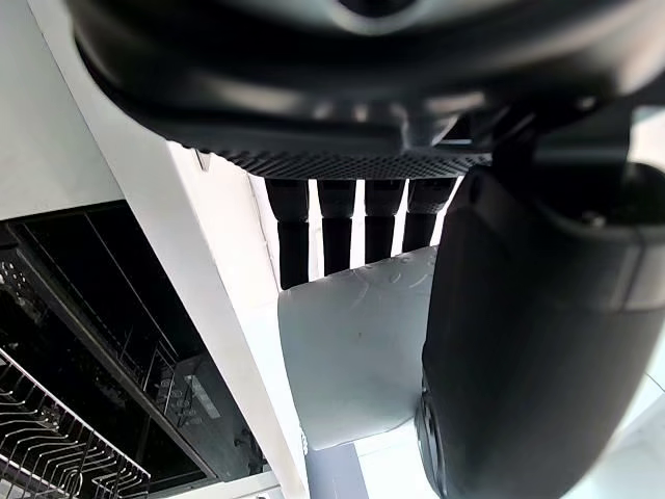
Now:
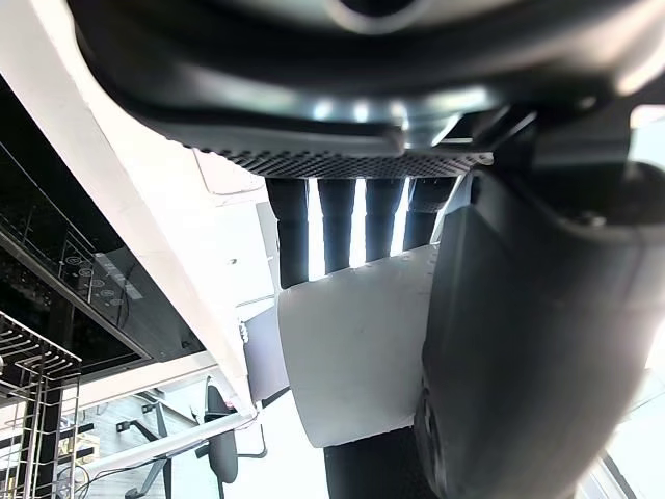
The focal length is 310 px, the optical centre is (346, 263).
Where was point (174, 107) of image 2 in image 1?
on the gripper
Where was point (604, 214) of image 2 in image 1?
on the gripper
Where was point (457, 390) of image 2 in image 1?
on the gripper
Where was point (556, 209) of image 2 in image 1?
on the gripper
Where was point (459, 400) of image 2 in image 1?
on the gripper
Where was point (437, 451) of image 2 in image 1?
on the gripper
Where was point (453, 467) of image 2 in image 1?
on the gripper
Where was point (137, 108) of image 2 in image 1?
on the gripper
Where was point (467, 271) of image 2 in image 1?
on the gripper
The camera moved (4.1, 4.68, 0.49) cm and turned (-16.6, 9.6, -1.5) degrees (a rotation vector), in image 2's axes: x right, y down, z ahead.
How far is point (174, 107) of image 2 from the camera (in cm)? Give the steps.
Match in image 1: it moves with the camera, so can't triangulate
Depth ≈ 5.0 cm
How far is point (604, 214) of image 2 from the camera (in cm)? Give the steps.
Match in image 1: it moves with the camera, so can't triangulate
Depth ≈ 4.3 cm
